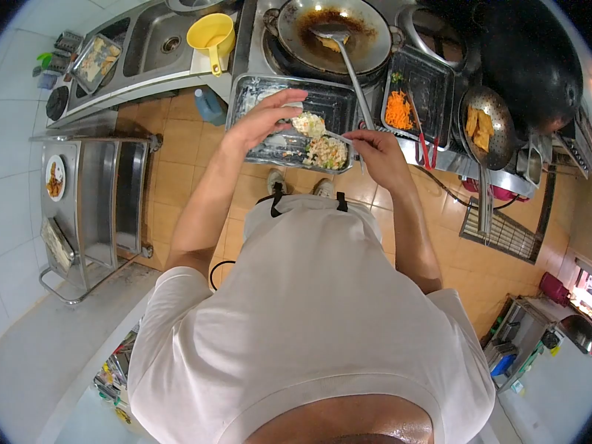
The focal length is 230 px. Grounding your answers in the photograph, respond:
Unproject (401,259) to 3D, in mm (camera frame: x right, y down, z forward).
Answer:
(198, 68, 393)

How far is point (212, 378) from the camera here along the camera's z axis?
0.139m

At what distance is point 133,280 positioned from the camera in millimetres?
1351

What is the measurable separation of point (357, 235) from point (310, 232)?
8.8cm

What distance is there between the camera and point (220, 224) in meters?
0.392

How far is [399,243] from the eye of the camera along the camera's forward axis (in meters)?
0.383

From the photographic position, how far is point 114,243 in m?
1.002

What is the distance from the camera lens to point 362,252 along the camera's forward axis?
1.015ft

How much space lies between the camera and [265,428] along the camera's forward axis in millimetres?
109

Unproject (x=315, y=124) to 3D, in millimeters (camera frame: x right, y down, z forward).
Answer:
(34, -165, 359)

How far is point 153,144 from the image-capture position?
3.960ft

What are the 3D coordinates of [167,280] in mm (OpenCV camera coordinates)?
(-185, 83, 284)

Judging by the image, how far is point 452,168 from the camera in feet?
2.067

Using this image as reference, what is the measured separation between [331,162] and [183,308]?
19.77 inches

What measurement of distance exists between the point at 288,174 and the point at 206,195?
3.618 ft

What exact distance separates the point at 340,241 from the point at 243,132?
0.744ft

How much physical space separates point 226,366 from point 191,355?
0.037 meters
